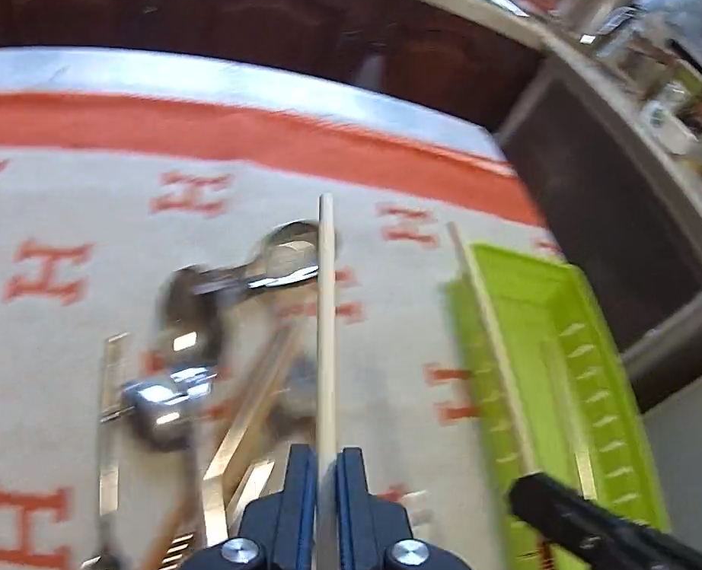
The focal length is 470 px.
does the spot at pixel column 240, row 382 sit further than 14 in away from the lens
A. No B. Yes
A. No
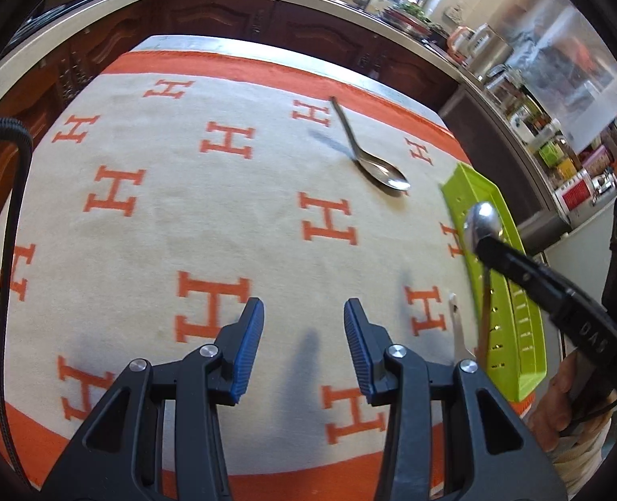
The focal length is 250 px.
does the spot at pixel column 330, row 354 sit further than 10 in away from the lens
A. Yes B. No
B. No
